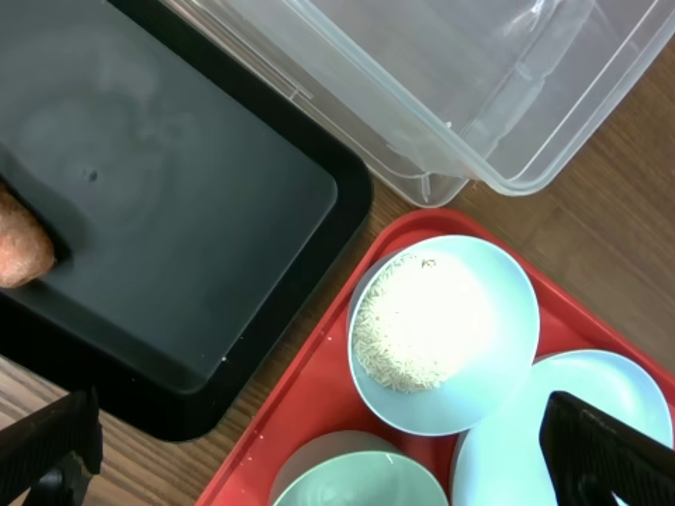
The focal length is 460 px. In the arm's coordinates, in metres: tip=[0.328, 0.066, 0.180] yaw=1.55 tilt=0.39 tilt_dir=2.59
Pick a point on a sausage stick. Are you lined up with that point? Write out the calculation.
Sausage stick: at (3, 239)
Spot straight below the gripper: (260, 271)
Offset right in the picture: about -0.126 m
Offset up in the picture: about 0.023 m
Picture right, in the arm's axes = (cos(yaw), sin(yaw)) = (cos(1.55), sin(1.55)) = (0.021, 1.000)
Picture up, in the arm's axes = (-sin(yaw), cos(yaw)) = (-1.000, 0.021)
Move = offset right * picture right + offset up * picture up = -0.126 * (0.021, 1.000) + 0.023 * (-1.000, 0.021) = (-0.026, -0.126) m
New position = tip + move = (0.328, 0.066) + (-0.026, -0.126) = (0.302, -0.060) m
Distance to move = sqrt((-0.026)^2 + (-0.126)^2) = 0.129 m
Lined up (within 0.02 m)? 0.129 >= 0.02, so no
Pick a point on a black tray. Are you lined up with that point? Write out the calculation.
Black tray: at (193, 190)
Spot straight below the gripper: (260, 271)
Offset right in the picture: about -0.038 m
Offset up in the picture: about 0.049 m
Picture right, in the arm's axes = (cos(yaw), sin(yaw)) = (cos(1.55), sin(1.55)) = (0.021, 1.000)
Picture up, in the arm's axes = (-sin(yaw), cos(yaw)) = (-1.000, 0.021)
Move = offset right * picture right + offset up * picture up = -0.038 * (0.021, 1.000) + 0.049 * (-1.000, 0.021) = (-0.050, -0.037) m
New position = tip + move = (0.328, 0.066) + (-0.050, -0.037) = (0.278, 0.029) m
Distance to move = sqrt((-0.050)^2 + (-0.037)^2) = 0.062 m
Lined up (within 0.02 m)? 0.062 >= 0.02, so no
